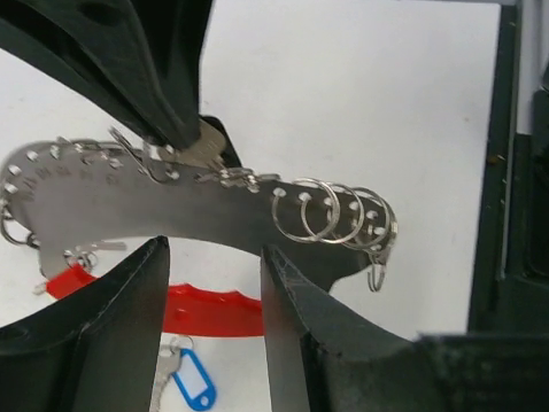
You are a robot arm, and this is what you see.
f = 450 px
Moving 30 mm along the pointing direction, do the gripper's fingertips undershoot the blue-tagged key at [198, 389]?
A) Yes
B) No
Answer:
B)
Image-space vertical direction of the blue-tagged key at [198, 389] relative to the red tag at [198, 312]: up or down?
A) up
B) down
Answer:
B)
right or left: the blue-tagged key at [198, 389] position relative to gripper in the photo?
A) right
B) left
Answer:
B)
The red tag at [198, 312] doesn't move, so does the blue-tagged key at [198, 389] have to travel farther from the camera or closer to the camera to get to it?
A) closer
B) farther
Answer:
A)
